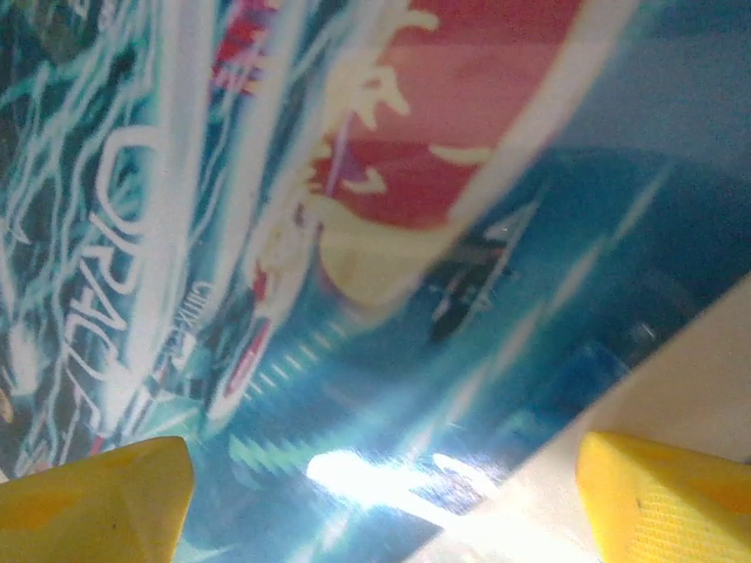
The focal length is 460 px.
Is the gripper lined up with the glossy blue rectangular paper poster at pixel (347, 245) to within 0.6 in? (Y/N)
N
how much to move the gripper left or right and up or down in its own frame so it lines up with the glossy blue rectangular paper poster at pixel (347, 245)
left by 0.3 in, then up by 1.3 in
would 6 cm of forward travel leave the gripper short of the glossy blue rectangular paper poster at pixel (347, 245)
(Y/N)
N
